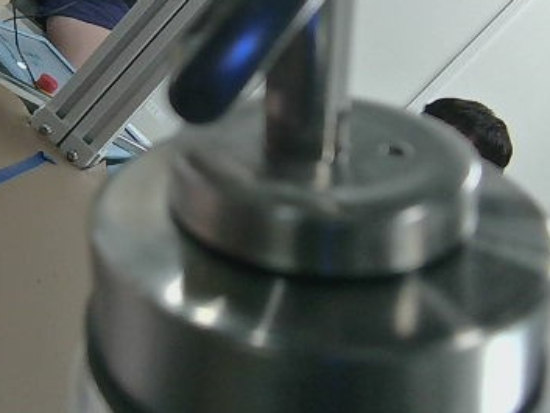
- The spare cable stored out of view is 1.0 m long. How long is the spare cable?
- The spare cable is 1.0 m long.
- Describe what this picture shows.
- A shiny, round metal object fills the foreground at close range, with a metal frame on a tan surface at the left and the top of someone's dark-haired head behind it at the right.
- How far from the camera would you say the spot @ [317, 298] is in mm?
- 131 millimeters
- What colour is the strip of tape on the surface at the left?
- Blue
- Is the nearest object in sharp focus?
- No, the nearest object is blurry, while parts of the background look sharper.
